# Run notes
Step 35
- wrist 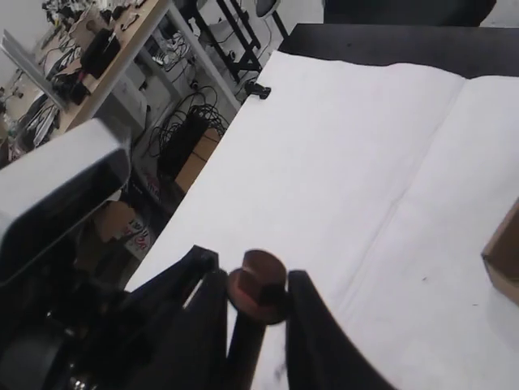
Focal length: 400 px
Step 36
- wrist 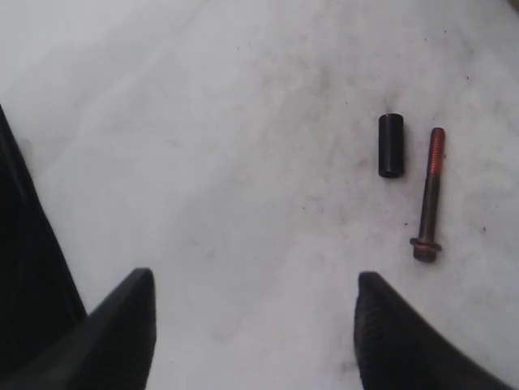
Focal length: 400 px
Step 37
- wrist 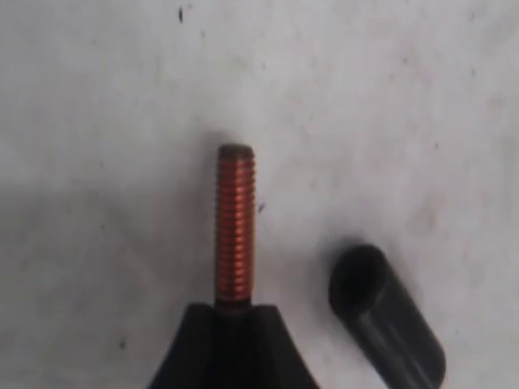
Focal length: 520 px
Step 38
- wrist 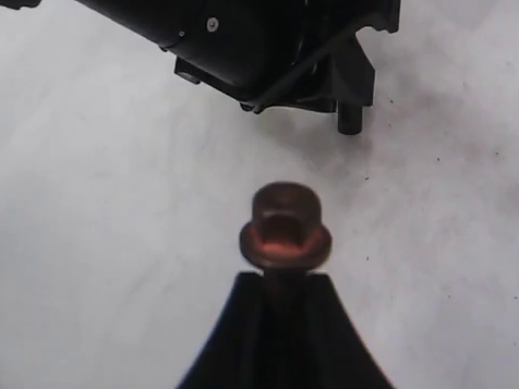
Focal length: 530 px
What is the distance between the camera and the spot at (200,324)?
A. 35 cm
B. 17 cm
A.
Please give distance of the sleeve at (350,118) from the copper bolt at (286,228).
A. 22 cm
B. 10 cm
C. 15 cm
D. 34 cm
A.
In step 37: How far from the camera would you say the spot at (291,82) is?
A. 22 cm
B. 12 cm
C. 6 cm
B.
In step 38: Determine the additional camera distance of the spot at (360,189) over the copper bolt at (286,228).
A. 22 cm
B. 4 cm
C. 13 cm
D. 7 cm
A.
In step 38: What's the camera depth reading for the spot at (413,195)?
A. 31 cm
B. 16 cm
A.
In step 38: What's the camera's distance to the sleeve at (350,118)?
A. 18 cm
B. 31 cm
B.
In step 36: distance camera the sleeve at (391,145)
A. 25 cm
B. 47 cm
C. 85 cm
A.
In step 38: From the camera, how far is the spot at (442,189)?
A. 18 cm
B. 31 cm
B.
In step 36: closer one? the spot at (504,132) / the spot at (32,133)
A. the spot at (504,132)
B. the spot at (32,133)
A.
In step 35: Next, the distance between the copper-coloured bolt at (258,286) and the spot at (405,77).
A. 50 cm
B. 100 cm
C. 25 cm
A.
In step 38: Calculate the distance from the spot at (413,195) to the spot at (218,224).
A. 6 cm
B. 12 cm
B.
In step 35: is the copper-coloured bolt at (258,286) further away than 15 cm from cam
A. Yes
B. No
B.
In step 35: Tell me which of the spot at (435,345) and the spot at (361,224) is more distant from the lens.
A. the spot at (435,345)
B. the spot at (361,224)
B.
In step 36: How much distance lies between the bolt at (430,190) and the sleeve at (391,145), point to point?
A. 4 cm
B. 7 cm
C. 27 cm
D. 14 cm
A.
